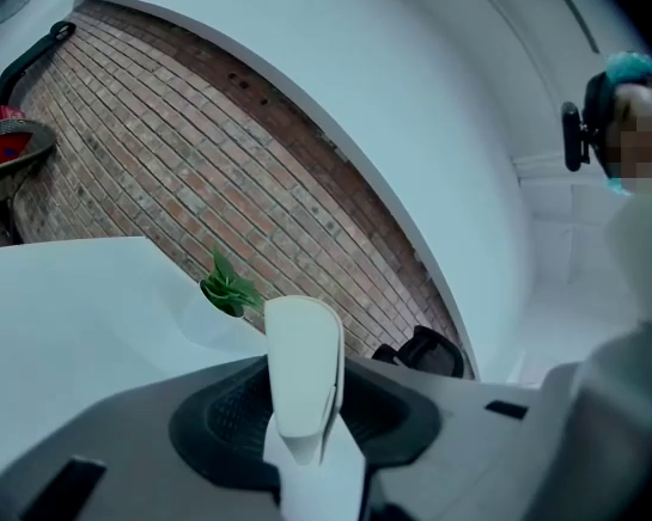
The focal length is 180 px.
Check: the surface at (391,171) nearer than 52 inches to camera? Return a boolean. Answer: True
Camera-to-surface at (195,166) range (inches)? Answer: 19.9 inches.
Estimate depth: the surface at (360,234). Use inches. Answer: 30.4 inches.
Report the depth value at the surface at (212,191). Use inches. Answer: 21.3 inches.
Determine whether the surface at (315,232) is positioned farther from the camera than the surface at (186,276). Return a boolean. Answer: True
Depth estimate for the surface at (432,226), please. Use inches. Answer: 29.3 inches.
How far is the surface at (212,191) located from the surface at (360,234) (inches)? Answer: 23.8 inches.
